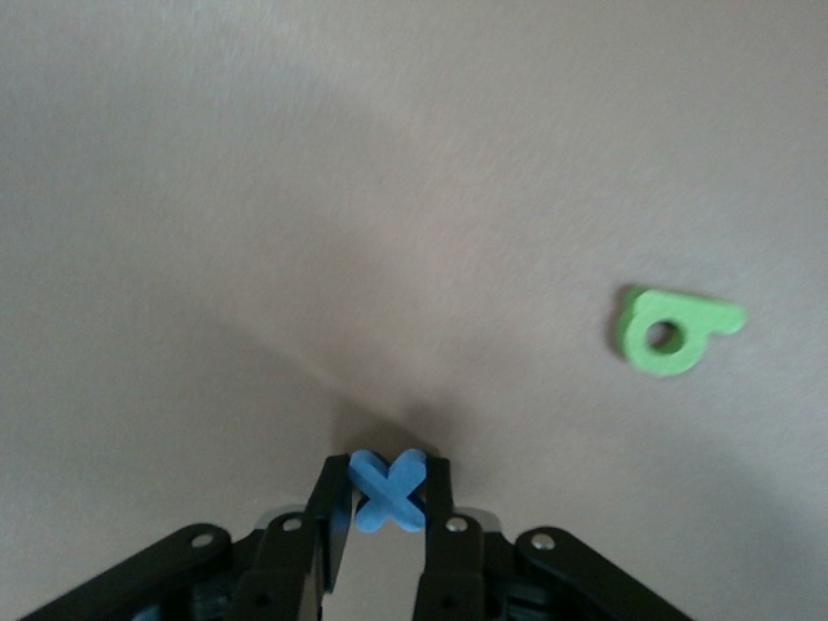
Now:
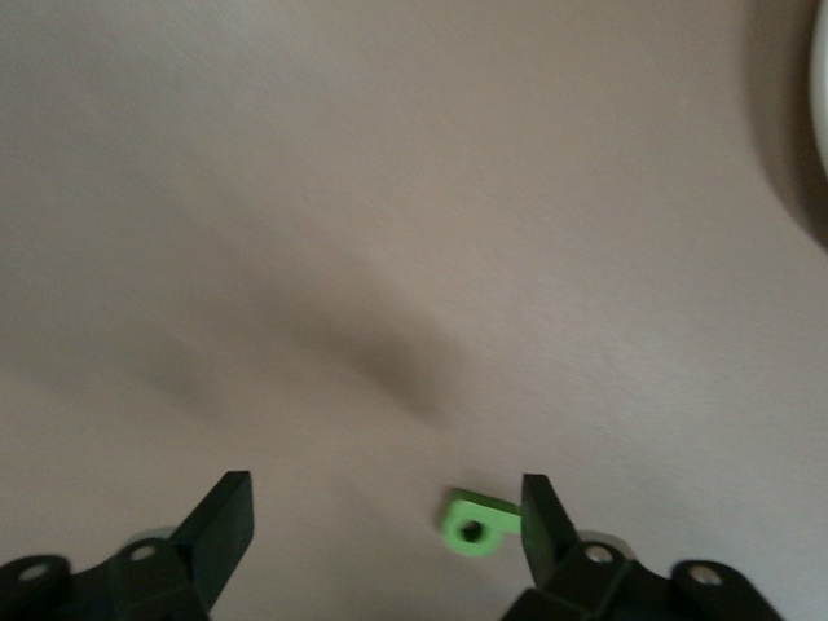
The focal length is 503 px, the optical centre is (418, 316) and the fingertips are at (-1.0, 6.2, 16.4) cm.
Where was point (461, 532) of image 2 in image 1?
[653, 342]
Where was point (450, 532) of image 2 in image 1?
[639, 346]
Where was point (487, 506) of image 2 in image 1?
[677, 297]
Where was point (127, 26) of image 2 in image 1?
out of view
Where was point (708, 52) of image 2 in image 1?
out of view
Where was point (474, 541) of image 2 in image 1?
[672, 351]
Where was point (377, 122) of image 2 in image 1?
out of view
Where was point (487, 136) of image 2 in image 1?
out of view
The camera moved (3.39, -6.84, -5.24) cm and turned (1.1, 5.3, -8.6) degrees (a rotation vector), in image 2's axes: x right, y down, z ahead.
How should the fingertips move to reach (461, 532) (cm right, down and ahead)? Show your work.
Same point in image 1: (653, 342)
Lens distortion: small
With the camera's turn undone = (653, 342) rotated by (-1.1, -5.3, 8.6) degrees = (592, 381)
Shift in y = 381 - 532 = -151 px
Pixels from centre = 381 - 316 = 65 px
Depth = (focal length × move down - pixels from centre × move ahead) / shift = (503 × (-6.84) - 65 × (-5.24)) / (-151) = (-3440.52 - (-340.6)) / (-151) = -3099.92 / (-151) = 20.5 cm
Right of the camera = (x - centre x) × depth / focal length = (461 - 418) × 20.5 / 503 = 1.8 cm
Down from the camera = (y - centre y) × depth / focal length = (532 - 316) × 20.5 / 503 = 8.8 cm
From the fingertips = (right, down, depth) - fingertips = (1.8, 8.8, 20.5) - (-1.0, 6.2, 16.4) = (2.8, 2.6, 4.1) cm
Between the fingers? no
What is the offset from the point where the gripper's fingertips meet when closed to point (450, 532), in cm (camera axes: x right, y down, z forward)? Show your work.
Same point in image 1: (639, 346)
Lens distortion: small
With the camera's turn undone = (639, 346) rotated by (-1.1, -5.3, 8.6) degrees = (579, 383)
Shift in y = 383 - 532 = -149 px
Pixels from centre = 383 - 316 = 67 px
Depth = (focal length × move down - pixels from centre × move ahead) / shift = (503 × (-6.84) - 67 × (-5.24)) / (-149) = (-3440.52 - (-351.08)) / (-149) = -3089.44 / (-149) = 20.7 cm
Right of the camera = (x - centre x) × depth / focal length = (450 - 418) × 20.7 / 503 = 1.3 cm
Down from the camera = (y - centre y) × depth / focal length = (532 - 316) × 20.7 / 503 = 8.9 cm
From the fingertips = (right, down, depth) - fingertips = (1.3, 8.9, 20.7) - (-1.0, 6.2, 16.4) = (2.3, 2.7, 4.3) cm
Between the fingers? no
